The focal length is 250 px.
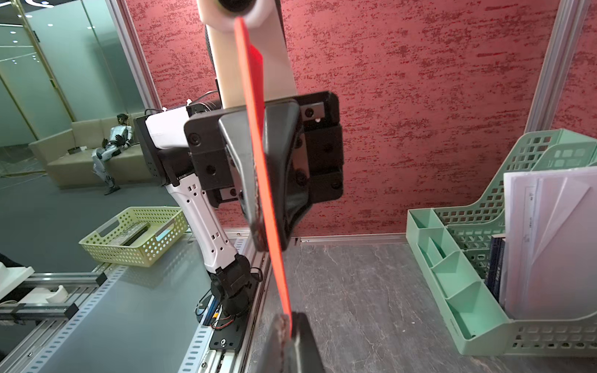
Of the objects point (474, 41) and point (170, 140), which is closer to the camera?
point (170, 140)

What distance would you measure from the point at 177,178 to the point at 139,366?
39.3 centimetres

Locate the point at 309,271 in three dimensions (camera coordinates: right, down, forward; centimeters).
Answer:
(2.8, 21.9, 68.5)

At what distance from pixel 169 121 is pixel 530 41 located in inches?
30.90

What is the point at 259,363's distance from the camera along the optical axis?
0.225 feet

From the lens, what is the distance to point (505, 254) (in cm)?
44.2

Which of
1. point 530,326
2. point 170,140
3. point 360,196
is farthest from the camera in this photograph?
point 360,196

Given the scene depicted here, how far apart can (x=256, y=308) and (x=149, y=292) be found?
32.8 cm

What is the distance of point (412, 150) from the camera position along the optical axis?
719 mm

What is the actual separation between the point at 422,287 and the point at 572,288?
0.245m

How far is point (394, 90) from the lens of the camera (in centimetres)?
65.4

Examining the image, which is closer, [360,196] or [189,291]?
[189,291]

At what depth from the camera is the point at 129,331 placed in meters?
0.588

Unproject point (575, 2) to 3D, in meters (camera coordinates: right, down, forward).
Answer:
(0.562, -0.349, 0.527)

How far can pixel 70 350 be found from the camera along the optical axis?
0.562 meters

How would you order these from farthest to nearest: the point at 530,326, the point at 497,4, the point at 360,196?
the point at 360,196, the point at 497,4, the point at 530,326

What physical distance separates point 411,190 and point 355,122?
10.53 inches

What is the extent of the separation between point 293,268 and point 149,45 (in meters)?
0.700

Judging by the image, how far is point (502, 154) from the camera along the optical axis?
702 mm

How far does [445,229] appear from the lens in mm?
632

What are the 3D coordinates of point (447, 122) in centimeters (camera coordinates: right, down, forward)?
(39.5, -15.9, 67.7)

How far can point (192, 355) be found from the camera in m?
0.522

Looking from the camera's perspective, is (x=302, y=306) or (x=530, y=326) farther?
(x=302, y=306)
